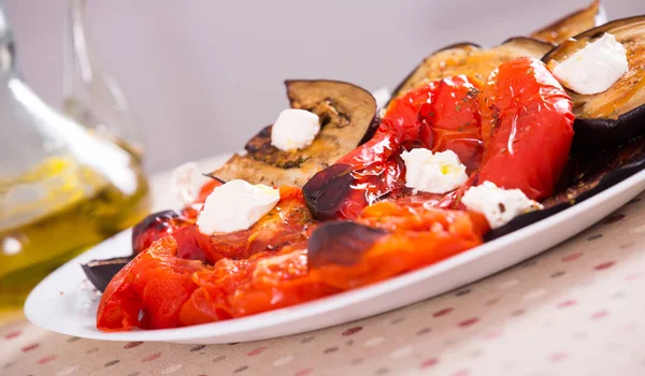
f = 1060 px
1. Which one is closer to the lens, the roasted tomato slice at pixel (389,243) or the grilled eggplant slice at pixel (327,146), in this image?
the roasted tomato slice
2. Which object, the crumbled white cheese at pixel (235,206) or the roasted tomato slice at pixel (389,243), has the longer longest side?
the roasted tomato slice
